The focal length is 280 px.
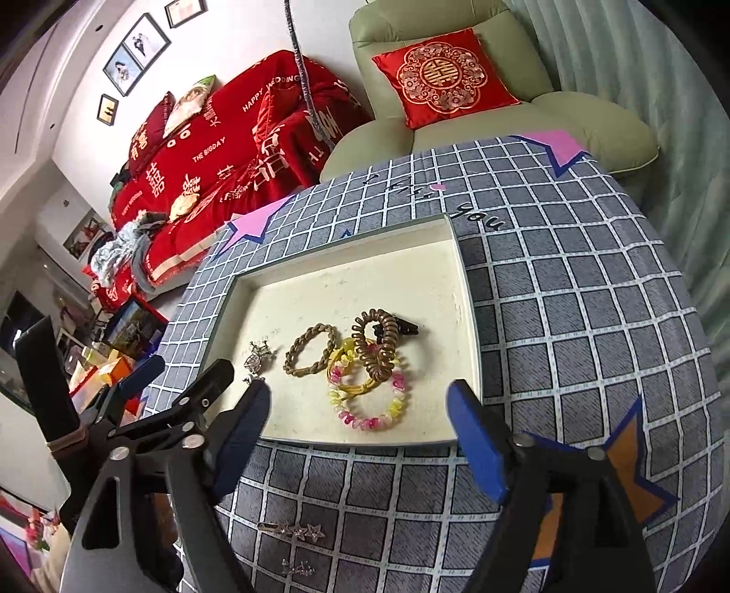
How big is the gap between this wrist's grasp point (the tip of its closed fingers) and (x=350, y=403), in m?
0.103

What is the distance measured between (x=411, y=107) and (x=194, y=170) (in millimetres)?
1476

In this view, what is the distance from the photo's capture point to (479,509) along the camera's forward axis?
140mm

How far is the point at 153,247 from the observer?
54.87 inches

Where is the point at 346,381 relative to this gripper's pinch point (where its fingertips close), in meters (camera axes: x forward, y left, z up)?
(0.105, 0.010, -0.022)

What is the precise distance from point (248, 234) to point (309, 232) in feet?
0.616

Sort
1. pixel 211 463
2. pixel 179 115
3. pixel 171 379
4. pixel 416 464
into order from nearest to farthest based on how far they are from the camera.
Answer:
pixel 211 463 < pixel 416 464 < pixel 171 379 < pixel 179 115

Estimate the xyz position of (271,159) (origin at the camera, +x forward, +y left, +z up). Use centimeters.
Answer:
(83.1, 29.5, 52.2)

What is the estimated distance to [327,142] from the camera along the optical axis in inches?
33.45

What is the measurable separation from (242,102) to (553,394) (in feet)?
5.816

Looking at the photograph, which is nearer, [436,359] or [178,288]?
[436,359]

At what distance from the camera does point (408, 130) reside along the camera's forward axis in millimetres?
776

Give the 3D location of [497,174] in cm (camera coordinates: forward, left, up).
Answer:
(31.6, -19.1, 18.8)

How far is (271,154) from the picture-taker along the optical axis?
2.681 feet

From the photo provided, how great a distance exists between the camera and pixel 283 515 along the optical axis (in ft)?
0.623

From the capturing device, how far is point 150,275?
146.6cm

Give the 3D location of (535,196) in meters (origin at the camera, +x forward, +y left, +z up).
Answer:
(0.268, -0.215, 0.139)

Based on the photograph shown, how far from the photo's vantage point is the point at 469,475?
15.8cm

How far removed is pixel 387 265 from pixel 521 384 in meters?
0.183

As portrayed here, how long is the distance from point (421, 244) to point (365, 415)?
18.5 centimetres

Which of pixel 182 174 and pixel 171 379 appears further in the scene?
pixel 182 174

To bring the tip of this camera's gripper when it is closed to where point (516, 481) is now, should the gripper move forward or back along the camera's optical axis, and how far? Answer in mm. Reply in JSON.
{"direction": "back", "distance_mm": 75}

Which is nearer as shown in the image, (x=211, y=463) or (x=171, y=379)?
(x=211, y=463)

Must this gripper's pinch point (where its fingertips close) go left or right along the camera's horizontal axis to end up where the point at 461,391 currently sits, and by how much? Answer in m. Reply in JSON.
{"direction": "right", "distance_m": 0.038}

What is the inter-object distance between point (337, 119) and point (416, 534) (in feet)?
4.336

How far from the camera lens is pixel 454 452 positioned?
172 mm

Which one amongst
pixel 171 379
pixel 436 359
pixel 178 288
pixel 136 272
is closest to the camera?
pixel 436 359
